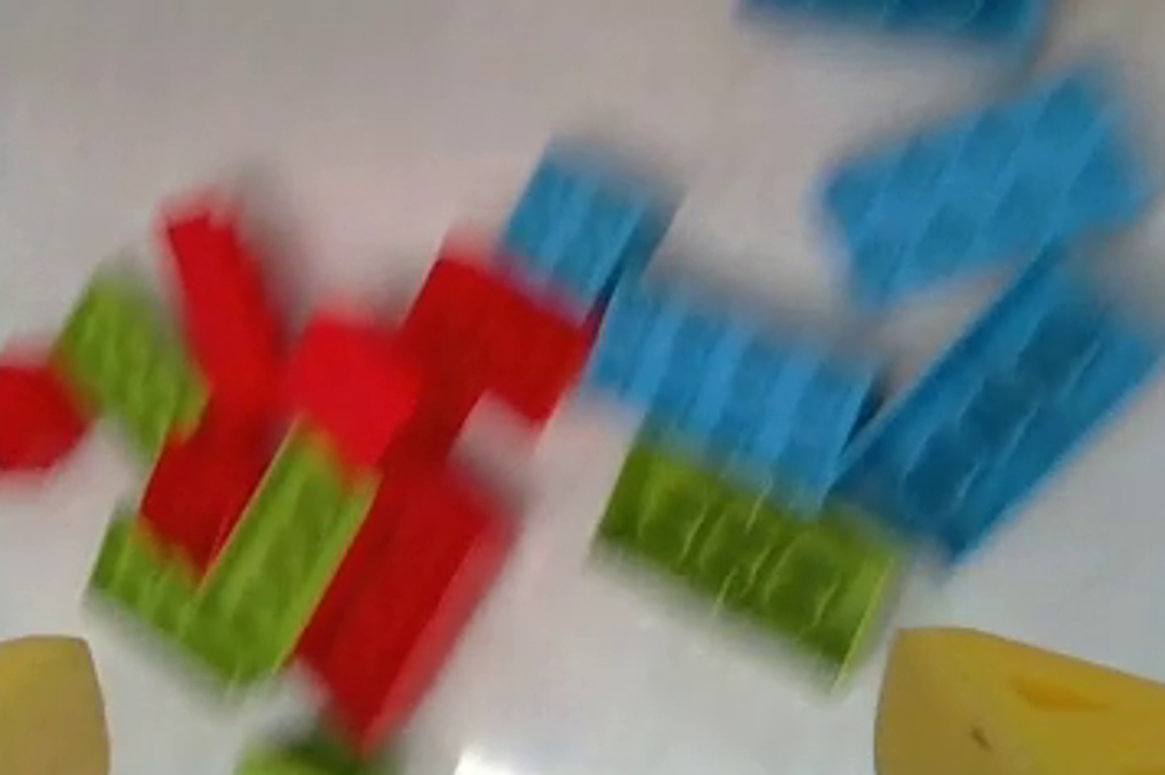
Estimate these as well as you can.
Input: Which statement about distance from the camera is false: the lime green brick near (122, 354) is nearer or the blue brick near (1029, 174) is nearer?
Output: the lime green brick is nearer
Input: If a zoomed-in crop is centered on the lime green brick near (122, 354) and I want it on the blue brick near (1029, 174) instead, which way do I slide the crop, left or right?
Output: right
Input: Someone ordered these by distance from the lens, farthest first: the lime green brick near (122, 354), then the blue brick near (1029, 174). Is that correct or wrong?
Output: correct
Input: If you stood where the camera is, facing the same way, which way, left or right, would you turn your head to look straight at the lime green brick near (122, 354)?
Output: left
